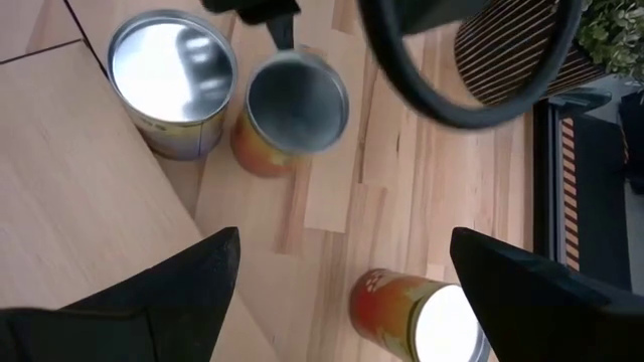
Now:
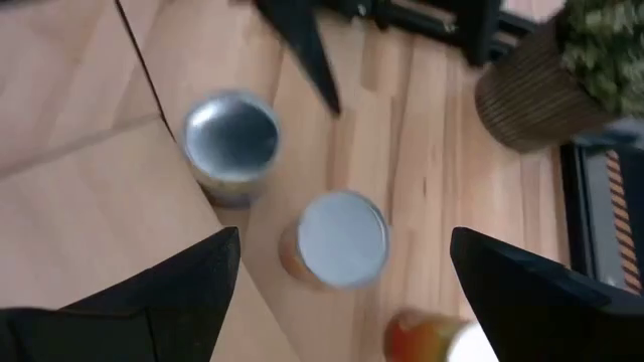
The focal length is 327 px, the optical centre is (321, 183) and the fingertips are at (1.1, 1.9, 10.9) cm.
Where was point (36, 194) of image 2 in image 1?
out of view
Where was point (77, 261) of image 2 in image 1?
out of view
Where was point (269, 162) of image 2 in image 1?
[223, 102]
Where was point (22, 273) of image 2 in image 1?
out of view
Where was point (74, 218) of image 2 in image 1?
out of view
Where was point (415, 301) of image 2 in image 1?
[382, 262]
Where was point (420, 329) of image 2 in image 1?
[387, 289]
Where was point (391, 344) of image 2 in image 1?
[357, 305]
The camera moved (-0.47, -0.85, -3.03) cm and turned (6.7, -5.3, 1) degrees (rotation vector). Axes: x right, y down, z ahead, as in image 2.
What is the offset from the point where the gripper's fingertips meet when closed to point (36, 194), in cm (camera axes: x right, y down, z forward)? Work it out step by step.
Same point in image 1: out of view, so can't triangulate
Depth: about 23.0 cm
Right of the camera: about -20.3 cm
Down from the camera: about 0.8 cm
From the fingertips = (right, down, depth) - fingertips = (-20.3, 0.8, 23.0) - (1.1, 1.9, 10.9) = (-21.4, -1.1, 12.1) cm
Would the fingertips close on that exact spot? no
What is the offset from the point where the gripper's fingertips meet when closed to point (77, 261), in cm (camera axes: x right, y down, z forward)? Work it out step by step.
Same point in image 1: out of view, so can't triangulate
Depth: about 22.4 cm
Right of the camera: about -16.9 cm
Down from the camera: about 5.5 cm
From the fingertips = (right, down, depth) - fingertips = (-16.9, 5.5, 22.4) - (1.1, 1.9, 10.9) = (-18.0, 3.6, 11.5) cm
Would the fingertips close on that exact spot? no
